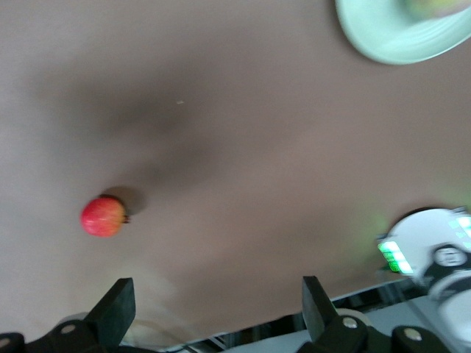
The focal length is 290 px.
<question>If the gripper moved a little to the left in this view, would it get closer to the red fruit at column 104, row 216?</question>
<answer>yes</answer>
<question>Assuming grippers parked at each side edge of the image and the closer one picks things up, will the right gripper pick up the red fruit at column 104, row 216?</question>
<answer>no</answer>
